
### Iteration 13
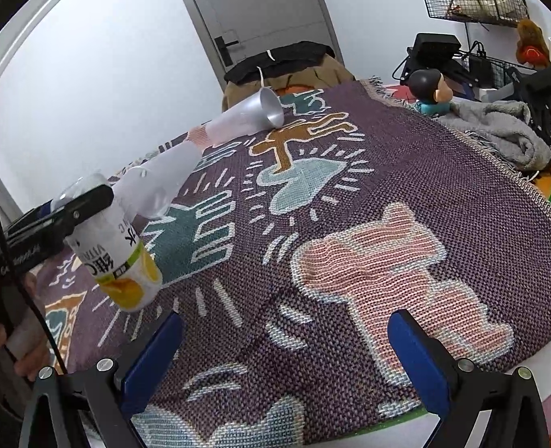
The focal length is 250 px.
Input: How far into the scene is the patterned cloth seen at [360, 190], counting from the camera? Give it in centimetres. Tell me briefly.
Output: Close to 22.3 cm.
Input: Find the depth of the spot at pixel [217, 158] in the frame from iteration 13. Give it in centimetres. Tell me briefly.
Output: 42.4 cm or so.
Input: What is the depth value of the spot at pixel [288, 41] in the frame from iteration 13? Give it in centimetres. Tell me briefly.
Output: Somewhere near 133.8 cm.

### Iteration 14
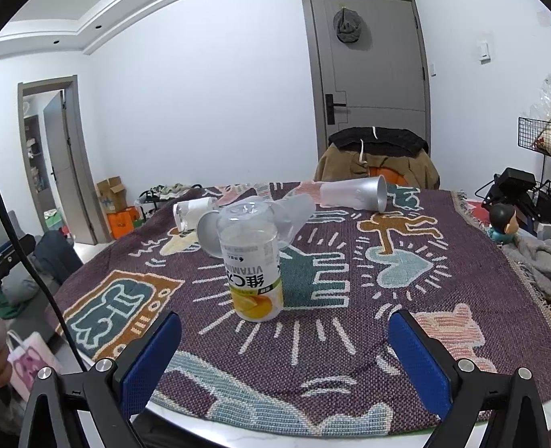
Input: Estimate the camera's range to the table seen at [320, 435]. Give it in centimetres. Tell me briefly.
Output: I'd estimate 13.8 cm.
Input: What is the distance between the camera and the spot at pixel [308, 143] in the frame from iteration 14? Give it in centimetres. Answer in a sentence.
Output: The spot at pixel [308, 143] in the frame from iteration 14 sits about 177.1 cm away.
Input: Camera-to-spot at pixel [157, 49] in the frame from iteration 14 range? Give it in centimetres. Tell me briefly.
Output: About 163.3 cm.
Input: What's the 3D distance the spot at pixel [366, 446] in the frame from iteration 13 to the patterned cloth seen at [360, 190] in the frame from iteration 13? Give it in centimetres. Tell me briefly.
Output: That's roughly 20.5 cm.
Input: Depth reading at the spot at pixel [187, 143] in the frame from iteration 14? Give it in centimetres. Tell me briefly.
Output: I'd say 196.8 cm.
